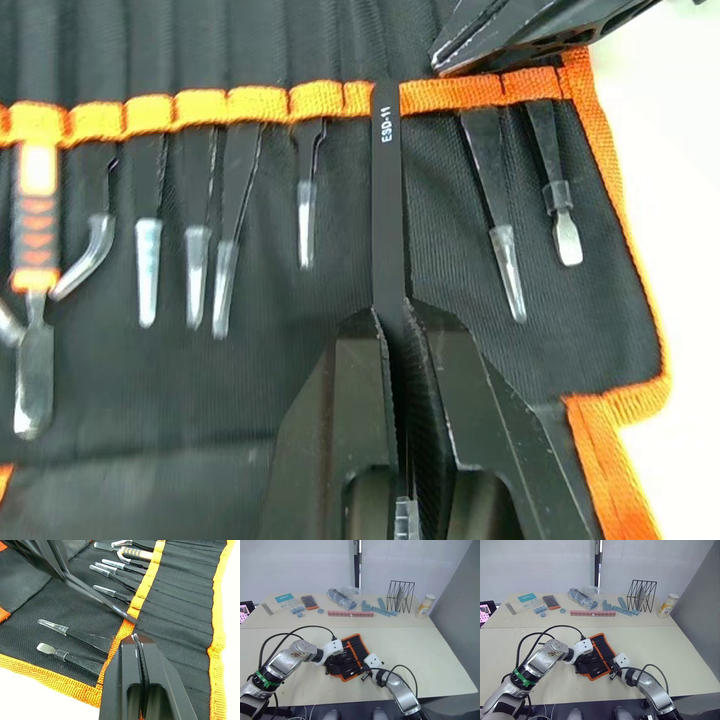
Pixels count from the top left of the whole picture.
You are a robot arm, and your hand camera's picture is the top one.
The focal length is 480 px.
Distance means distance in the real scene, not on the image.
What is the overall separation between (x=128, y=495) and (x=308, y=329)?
2.26 inches

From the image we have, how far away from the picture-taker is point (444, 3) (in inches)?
5.76

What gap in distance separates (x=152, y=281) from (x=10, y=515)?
63 millimetres

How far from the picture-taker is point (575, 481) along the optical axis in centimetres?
11.3

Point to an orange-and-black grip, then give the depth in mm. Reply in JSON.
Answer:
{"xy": [35, 217], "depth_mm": 123}

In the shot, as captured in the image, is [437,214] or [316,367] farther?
[437,214]

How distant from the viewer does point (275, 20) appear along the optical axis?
14.1cm

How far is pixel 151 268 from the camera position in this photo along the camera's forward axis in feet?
0.406

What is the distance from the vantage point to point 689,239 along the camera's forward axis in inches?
5.35

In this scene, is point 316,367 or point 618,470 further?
point 618,470

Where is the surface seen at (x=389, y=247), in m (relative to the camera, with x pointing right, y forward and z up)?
(0.006, 0.105, 0.005)

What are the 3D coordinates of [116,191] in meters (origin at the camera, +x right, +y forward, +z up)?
(-0.067, 0.129, 0.021)

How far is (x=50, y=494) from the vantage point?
110 millimetres

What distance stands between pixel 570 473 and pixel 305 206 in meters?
0.094

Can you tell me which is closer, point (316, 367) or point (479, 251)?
point (316, 367)

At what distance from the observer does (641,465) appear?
0.382ft

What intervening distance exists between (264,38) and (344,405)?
0.118 meters

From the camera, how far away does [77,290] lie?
0.122 metres
